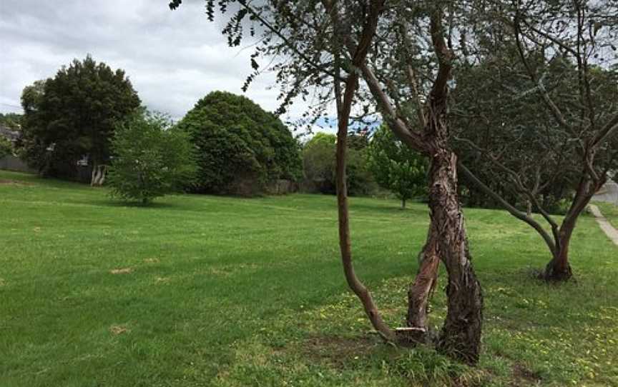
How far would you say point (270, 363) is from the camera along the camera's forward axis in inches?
183

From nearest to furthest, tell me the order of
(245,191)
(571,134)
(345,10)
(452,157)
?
1. (345,10)
2. (452,157)
3. (571,134)
4. (245,191)

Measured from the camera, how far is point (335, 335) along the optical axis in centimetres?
559

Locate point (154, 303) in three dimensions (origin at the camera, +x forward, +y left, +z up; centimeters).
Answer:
(662, 184, -131)

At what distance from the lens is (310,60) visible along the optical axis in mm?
4117

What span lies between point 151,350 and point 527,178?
8.77 meters

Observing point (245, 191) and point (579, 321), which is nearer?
point (579, 321)

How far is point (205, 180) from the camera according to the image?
126 ft

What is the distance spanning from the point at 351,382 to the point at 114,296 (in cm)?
383

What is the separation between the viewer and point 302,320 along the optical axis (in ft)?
20.2

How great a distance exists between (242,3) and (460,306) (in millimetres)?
2925

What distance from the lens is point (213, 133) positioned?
124ft

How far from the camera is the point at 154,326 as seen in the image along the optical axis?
5617mm

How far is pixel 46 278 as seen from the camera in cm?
791

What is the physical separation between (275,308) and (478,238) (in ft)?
41.0

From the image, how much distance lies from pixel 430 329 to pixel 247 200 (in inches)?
1229

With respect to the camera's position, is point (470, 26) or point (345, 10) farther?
point (470, 26)

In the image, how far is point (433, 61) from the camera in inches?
223

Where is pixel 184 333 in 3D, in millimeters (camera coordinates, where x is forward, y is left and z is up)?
(5410, 1210, -1355)

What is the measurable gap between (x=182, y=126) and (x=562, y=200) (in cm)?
2685

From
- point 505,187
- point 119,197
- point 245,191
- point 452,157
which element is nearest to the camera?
point 452,157

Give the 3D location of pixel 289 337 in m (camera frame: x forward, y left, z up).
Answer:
(5.45, 0.19, -1.41)

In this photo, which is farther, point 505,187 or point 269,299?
point 505,187
